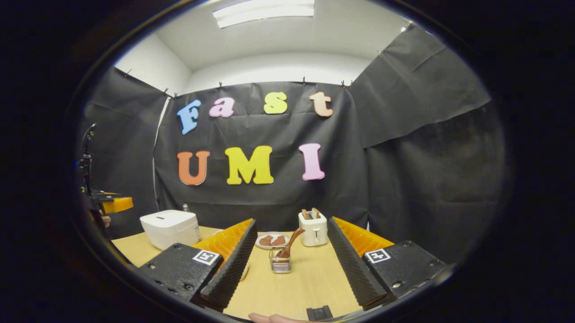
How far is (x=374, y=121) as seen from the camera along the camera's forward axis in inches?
36.67

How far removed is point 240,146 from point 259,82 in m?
0.792

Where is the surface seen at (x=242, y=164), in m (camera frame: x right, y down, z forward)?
(-0.352, 0.003, 1.043)

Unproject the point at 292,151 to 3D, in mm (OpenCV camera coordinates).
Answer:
(25, -114, 1097)

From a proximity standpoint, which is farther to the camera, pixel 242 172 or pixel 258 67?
pixel 258 67

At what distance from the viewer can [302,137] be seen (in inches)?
44.00

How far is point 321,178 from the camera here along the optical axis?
1.065 meters

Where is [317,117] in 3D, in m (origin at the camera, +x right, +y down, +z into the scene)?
(0.243, -0.458, 1.158)

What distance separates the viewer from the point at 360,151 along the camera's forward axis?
1091 millimetres

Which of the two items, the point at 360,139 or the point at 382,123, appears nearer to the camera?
the point at 382,123

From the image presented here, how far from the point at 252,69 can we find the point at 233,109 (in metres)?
0.845

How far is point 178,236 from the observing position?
0.407 m

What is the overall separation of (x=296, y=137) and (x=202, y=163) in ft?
2.543

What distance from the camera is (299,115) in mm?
1146

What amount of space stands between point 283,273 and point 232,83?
1.788 meters

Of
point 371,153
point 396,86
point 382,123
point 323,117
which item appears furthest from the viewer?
point 323,117

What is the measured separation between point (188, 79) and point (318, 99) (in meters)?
1.793

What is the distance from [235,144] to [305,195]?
2.289ft

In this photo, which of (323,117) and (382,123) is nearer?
(382,123)

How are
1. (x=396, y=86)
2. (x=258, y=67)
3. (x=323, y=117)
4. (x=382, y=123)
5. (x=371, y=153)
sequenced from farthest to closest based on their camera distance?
(x=258, y=67) → (x=323, y=117) → (x=371, y=153) → (x=382, y=123) → (x=396, y=86)

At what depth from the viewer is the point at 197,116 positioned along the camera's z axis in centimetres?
100.9

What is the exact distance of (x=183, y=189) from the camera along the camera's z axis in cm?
90.0

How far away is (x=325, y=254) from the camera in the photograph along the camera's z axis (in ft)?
1.729
